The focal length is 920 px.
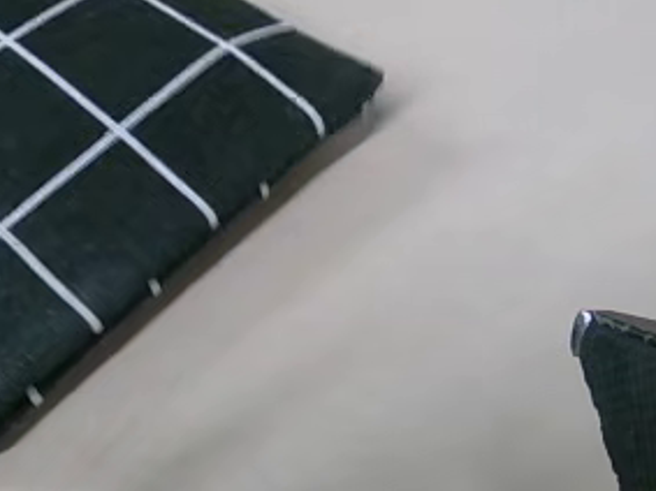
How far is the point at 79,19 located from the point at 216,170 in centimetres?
6.1

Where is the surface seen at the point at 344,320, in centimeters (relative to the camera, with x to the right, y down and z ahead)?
(0.3, 1.7, 20.6)

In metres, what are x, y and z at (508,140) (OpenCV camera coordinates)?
(0.044, -0.026, 0.236)

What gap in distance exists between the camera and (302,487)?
0.185 meters

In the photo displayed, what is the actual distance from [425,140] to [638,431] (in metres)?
0.146

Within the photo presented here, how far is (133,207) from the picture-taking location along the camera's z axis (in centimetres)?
20.1

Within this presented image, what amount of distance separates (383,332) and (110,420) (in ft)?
0.204

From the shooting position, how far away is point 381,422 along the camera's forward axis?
7.57 inches

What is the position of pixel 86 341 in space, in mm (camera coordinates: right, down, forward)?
(-50, 20, 186)

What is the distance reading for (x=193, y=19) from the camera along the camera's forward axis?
0.766 feet

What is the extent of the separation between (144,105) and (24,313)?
0.198ft

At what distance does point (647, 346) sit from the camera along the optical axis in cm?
9.4

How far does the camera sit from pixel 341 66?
0.231 meters

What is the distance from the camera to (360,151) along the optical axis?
233 mm

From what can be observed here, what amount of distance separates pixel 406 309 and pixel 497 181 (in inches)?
1.67

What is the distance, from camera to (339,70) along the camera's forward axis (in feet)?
0.756

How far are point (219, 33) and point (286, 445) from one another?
0.106 m

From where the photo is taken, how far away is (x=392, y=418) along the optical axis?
193 mm
